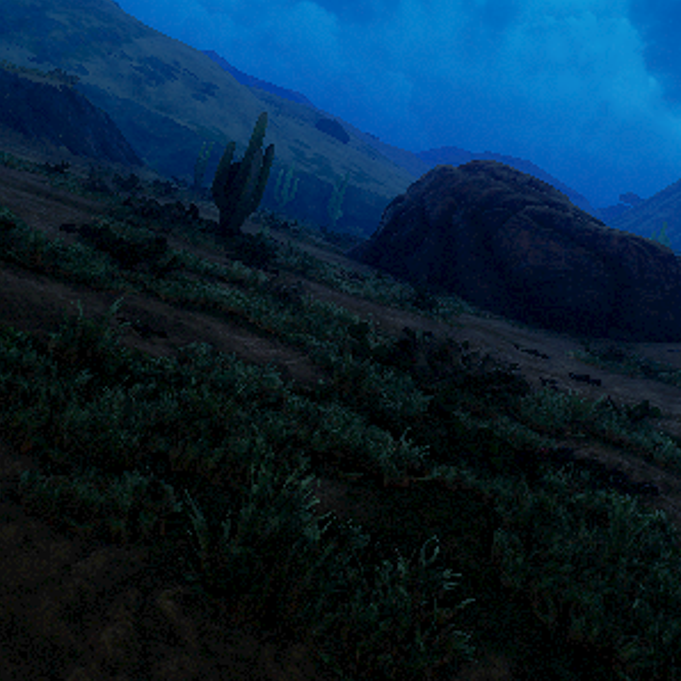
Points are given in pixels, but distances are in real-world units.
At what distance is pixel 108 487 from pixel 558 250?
19377 mm

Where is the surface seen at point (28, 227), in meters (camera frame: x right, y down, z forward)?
(-3.94, -1.46, 8.97)

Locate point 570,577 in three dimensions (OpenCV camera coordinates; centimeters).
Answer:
(109, 109, 373)

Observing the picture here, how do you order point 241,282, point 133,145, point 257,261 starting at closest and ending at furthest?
point 241,282 → point 257,261 → point 133,145

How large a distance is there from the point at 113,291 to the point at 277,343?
5.83 feet

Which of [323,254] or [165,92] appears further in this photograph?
[165,92]

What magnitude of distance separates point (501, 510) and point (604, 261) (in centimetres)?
1768

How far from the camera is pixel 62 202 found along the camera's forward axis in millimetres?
13467

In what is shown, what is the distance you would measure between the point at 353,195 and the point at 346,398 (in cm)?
6462

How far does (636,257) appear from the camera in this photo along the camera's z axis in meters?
20.5

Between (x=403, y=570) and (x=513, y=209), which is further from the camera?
(x=513, y=209)

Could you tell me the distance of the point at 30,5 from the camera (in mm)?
68189

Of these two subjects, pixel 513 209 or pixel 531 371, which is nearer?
pixel 531 371

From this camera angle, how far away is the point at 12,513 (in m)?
2.87

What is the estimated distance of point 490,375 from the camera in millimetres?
7955

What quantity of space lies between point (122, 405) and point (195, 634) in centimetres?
175

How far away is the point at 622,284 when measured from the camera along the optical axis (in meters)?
20.5

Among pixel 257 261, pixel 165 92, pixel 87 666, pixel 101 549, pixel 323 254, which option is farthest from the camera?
pixel 165 92

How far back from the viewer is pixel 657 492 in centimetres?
655

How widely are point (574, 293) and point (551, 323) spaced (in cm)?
121

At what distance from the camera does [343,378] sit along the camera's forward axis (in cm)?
607

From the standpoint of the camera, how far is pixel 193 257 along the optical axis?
1126 cm

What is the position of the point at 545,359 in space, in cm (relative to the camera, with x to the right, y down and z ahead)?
(364, 25, 1340)
